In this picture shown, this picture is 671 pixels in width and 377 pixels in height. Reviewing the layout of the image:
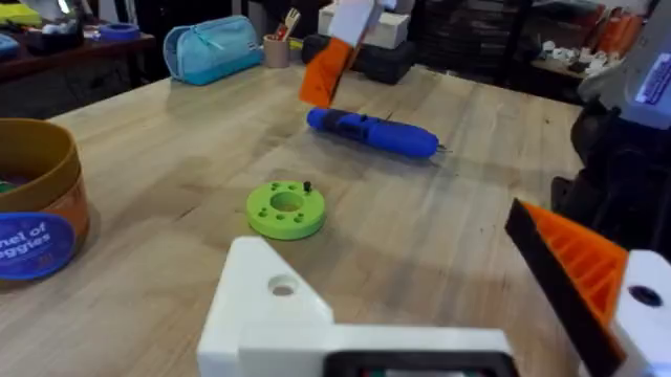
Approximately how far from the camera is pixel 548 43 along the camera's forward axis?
1845mm

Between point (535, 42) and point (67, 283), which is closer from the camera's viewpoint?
point (67, 283)

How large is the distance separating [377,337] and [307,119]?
550 millimetres

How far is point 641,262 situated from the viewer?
0.382 ft

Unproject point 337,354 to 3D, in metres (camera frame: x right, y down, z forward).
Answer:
(0.001, 0.035, 0.083)

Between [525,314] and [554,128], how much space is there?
0.50 m

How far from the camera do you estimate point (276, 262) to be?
117 mm

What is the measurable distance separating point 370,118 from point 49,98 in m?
2.53

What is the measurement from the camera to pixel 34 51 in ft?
4.10

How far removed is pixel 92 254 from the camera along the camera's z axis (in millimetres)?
365

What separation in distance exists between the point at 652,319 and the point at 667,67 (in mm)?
315

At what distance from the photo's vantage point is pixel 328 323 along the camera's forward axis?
3.81 inches

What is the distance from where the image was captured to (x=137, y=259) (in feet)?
1.20

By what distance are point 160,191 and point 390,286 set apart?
29.0 cm

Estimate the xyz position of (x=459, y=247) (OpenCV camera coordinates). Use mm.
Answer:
(141, 62, 424)

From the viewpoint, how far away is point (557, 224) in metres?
0.14

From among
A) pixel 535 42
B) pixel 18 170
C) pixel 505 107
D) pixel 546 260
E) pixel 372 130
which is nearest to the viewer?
pixel 546 260

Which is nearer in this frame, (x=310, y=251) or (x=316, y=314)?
(x=316, y=314)

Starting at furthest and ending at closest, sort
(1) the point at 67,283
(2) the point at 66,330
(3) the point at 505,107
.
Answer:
1. (3) the point at 505,107
2. (1) the point at 67,283
3. (2) the point at 66,330

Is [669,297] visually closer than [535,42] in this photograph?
Yes

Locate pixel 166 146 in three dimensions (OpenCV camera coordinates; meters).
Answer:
(-0.235, -0.066, 0.541)

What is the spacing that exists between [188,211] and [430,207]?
29.0cm

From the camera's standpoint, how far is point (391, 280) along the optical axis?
0.38 m
